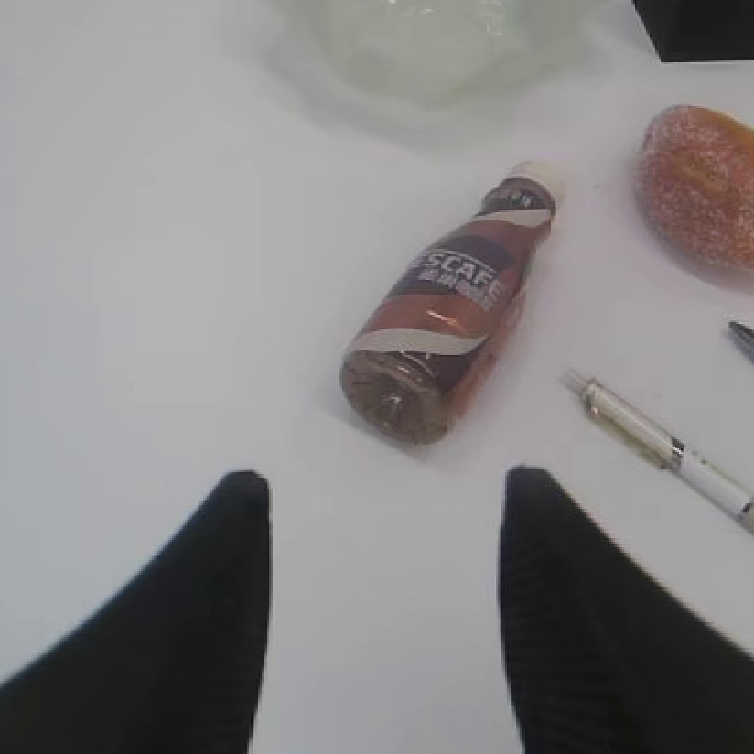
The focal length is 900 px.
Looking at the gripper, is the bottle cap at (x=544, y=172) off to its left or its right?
Right.
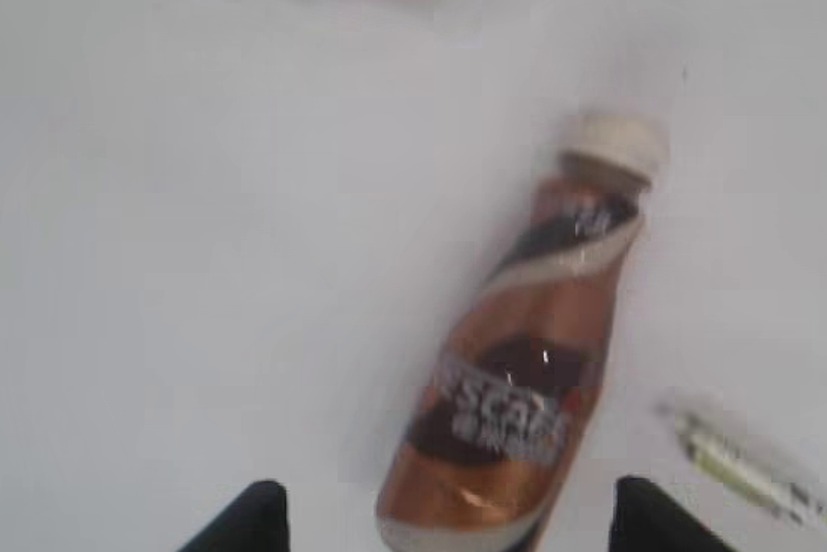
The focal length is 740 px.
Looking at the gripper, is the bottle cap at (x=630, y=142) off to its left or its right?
Right.
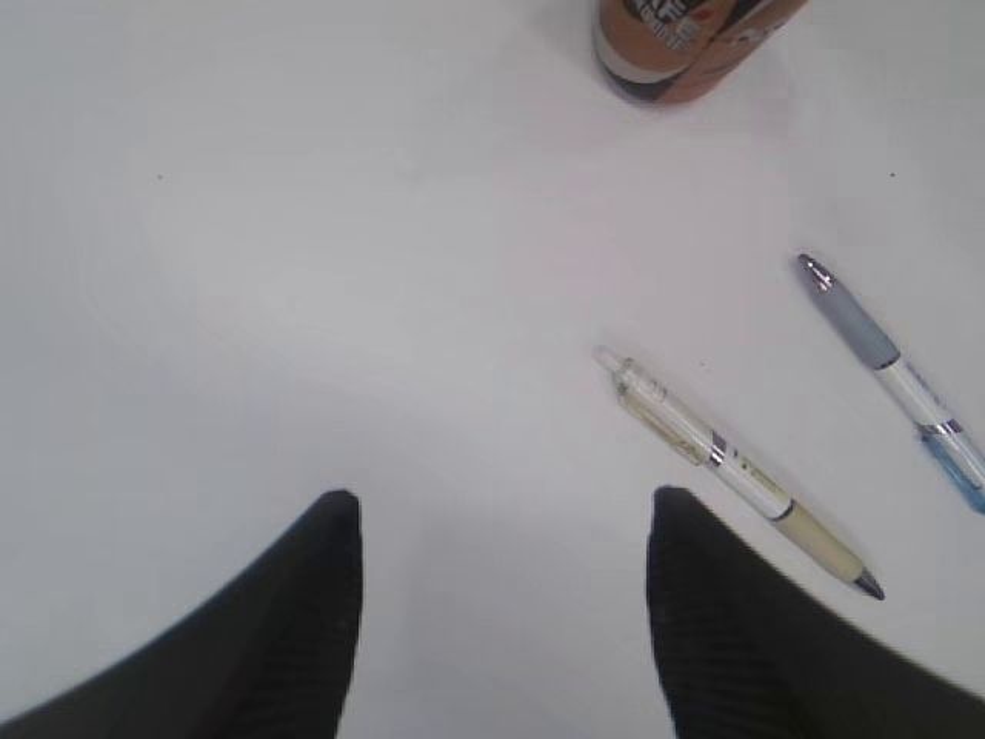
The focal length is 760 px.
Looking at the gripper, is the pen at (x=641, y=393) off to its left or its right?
Right.
